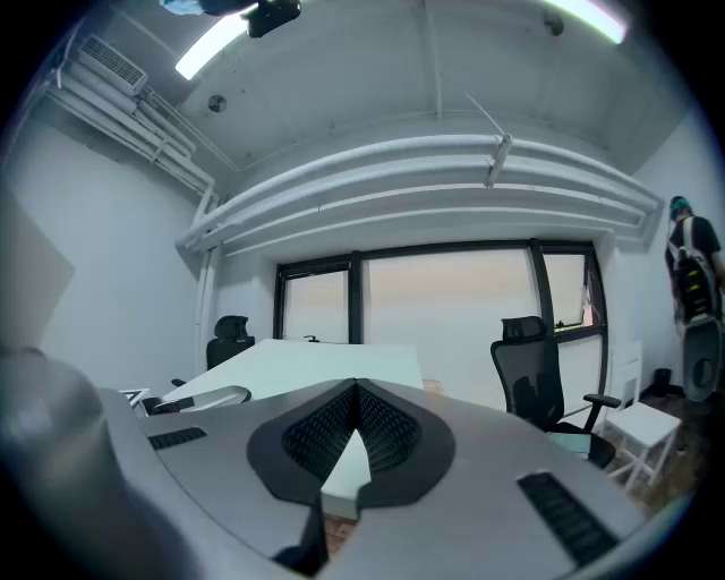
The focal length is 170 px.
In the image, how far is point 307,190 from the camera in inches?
41.16

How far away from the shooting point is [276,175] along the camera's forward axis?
162.5cm

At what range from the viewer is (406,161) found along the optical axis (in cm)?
90.5

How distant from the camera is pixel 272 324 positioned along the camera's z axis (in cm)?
156.9

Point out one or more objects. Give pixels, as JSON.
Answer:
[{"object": "board", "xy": [305, 381]}]

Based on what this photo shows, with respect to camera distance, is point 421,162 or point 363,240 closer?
point 421,162

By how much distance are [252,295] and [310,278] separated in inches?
22.82

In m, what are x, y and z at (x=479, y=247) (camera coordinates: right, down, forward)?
(1.018, -0.400, 1.256)

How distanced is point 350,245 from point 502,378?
1416 mm

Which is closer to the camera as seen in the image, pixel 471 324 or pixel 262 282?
pixel 471 324

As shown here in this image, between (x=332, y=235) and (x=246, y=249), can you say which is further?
(x=246, y=249)

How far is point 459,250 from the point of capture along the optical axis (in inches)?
52.03

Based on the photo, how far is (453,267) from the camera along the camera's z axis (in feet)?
4.311

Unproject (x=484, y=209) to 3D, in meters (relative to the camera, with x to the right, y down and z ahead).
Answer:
(0.932, -0.642, 1.040)

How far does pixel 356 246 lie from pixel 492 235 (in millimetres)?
1142

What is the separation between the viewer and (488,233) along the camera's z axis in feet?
3.730

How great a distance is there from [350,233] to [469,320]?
1.156 m

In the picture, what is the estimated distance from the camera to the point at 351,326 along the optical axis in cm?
137.8
